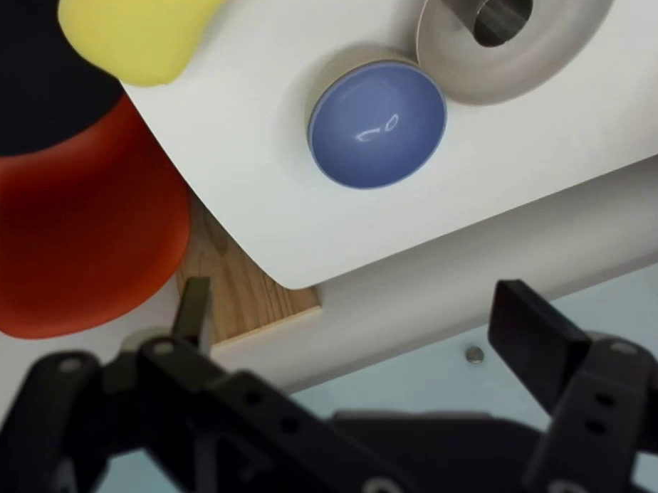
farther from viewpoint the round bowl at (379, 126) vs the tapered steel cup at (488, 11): round bowl
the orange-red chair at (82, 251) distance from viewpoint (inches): 34.5
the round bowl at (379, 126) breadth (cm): 15.0
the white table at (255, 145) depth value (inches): 26.3
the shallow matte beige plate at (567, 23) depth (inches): 23.5
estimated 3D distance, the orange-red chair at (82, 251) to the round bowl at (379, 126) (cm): 53.0
